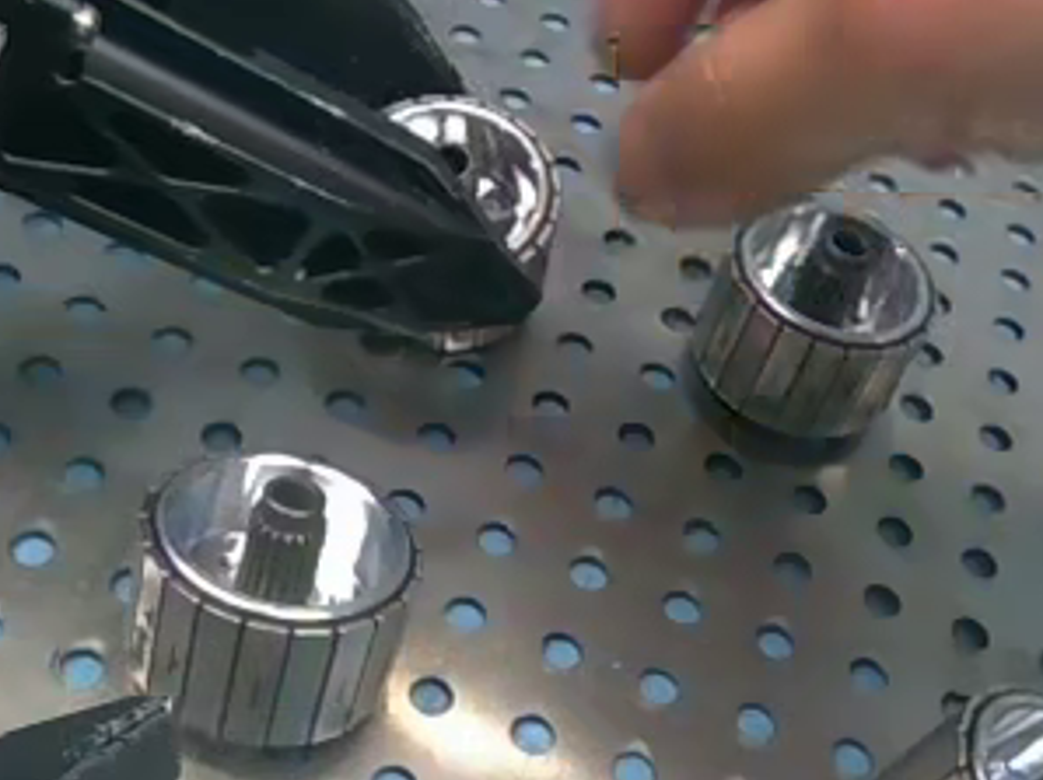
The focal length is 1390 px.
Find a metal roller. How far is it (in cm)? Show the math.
Position in the image: (824, 302)
Edges: (766, 426), (859, 218)
Size in pixels = √((859 - 766)² + (426 - 218)²) = 228 px
Real size ≈ 3.7 cm
Depth = focal length × real size / size in pixels = 1390 × 3.7 / 228 = 22.6 cm
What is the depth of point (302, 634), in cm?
16.2
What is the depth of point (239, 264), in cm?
19.6
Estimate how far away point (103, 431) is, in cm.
20.8
